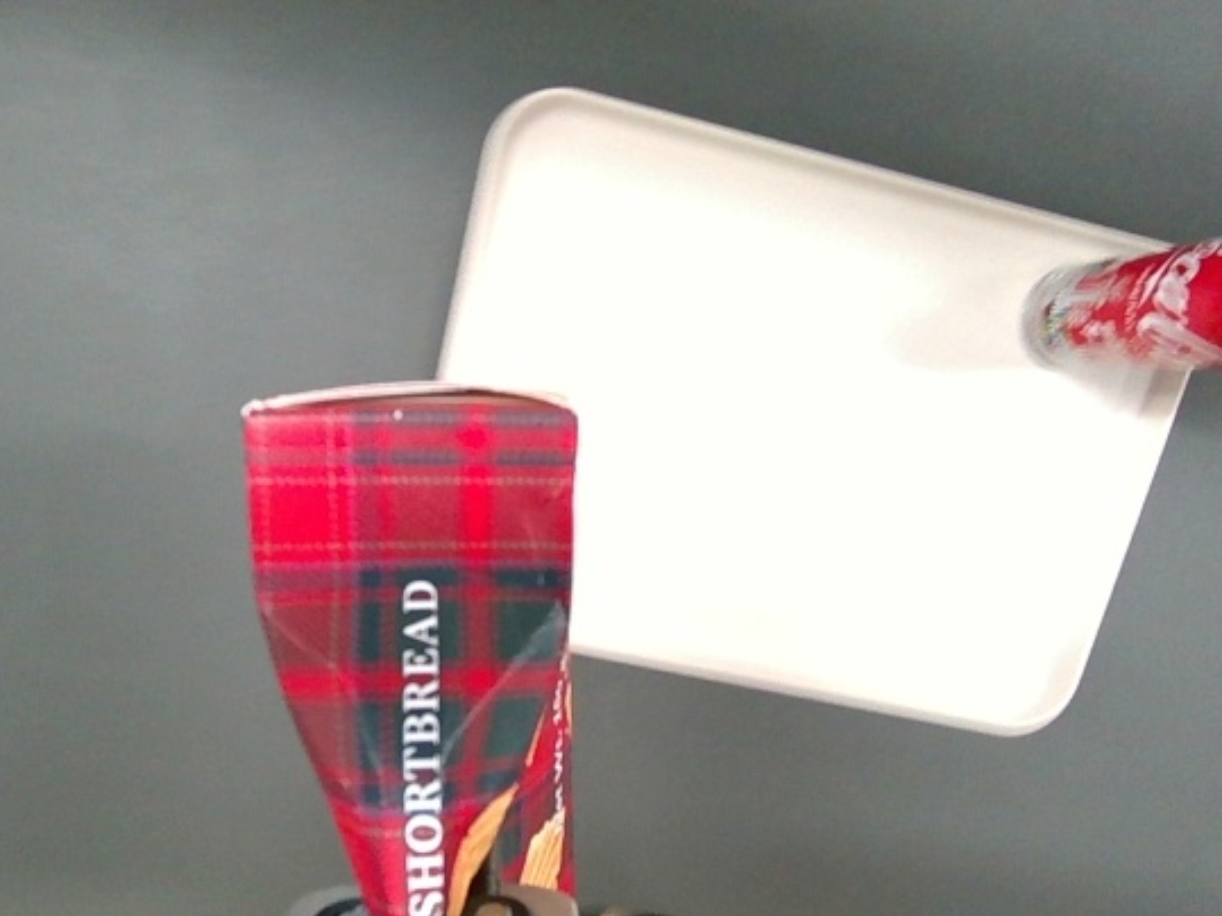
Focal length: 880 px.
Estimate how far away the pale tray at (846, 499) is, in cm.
47.3
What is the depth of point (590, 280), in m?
0.432
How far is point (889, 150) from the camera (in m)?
0.428
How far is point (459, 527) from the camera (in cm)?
10.4
